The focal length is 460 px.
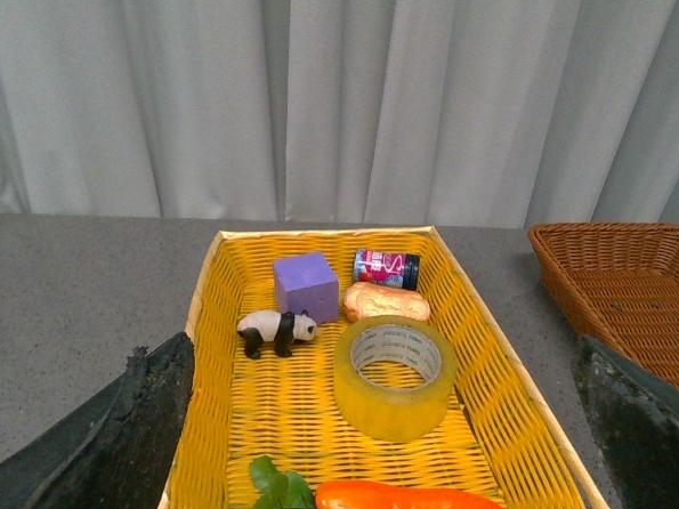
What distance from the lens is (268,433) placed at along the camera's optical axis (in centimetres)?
38.5

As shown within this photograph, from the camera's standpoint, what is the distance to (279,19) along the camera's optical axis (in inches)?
23.03

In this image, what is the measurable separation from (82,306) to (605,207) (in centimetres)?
78.7

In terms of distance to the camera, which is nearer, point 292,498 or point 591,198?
point 292,498

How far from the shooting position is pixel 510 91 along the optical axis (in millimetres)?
626

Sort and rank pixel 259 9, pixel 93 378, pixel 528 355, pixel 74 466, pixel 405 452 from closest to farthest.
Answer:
pixel 74 466
pixel 405 452
pixel 93 378
pixel 528 355
pixel 259 9

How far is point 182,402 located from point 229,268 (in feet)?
1.538

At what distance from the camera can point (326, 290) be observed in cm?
48.1

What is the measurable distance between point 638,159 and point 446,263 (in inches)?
16.32

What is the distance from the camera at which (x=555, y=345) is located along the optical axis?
0.509m

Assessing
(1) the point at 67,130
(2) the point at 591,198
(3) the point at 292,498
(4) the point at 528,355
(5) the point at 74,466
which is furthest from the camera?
(2) the point at 591,198

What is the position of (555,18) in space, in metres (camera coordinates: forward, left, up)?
(0.583, -0.274, 0.300)

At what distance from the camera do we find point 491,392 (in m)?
0.397

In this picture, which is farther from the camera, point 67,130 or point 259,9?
point 67,130

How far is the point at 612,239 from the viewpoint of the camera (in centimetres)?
62.5

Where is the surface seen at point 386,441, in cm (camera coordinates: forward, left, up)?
(38.7, -4.0, -16.1)

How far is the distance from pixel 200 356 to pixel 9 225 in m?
0.494

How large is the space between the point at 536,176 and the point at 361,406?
525 mm

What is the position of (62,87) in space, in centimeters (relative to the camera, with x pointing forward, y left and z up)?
(60.3, 36.8, 22.2)

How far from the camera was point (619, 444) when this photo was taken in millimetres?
84

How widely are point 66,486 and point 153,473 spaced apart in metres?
0.023

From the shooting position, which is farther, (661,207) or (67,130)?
(661,207)

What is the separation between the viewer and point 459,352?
45.7 cm
